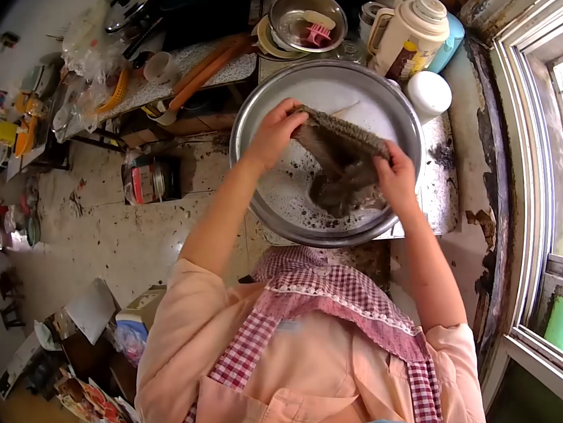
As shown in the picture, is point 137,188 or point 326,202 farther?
point 137,188

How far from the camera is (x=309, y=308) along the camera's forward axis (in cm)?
23.6

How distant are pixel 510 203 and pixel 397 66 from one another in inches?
16.39

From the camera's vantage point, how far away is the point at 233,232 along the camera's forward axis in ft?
1.169

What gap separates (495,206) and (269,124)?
20.36 inches

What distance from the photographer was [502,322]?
381mm

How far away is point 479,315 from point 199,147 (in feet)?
5.082

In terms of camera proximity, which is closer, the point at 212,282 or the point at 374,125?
the point at 212,282

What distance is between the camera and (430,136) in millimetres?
564

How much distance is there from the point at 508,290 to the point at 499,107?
0.458m

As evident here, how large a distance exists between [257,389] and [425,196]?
1.975ft

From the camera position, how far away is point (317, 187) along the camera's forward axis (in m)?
0.543

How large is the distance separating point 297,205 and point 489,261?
0.493 meters

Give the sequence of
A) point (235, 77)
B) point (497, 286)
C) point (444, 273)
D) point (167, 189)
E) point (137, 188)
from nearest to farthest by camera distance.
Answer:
point (444, 273), point (497, 286), point (235, 77), point (137, 188), point (167, 189)

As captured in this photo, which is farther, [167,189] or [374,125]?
[167,189]

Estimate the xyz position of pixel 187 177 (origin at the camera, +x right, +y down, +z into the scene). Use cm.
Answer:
(-57.2, -20.6, 139.3)

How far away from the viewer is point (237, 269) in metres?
1.434

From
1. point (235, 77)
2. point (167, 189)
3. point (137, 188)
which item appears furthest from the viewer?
point (167, 189)

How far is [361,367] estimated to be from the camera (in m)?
0.197

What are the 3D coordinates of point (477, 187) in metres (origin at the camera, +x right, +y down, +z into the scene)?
(0.496, -0.069, 0.475)

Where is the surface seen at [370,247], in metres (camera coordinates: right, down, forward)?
(0.483, 0.198, 1.266)

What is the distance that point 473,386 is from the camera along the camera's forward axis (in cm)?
16.5

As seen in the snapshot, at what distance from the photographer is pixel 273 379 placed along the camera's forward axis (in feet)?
0.568
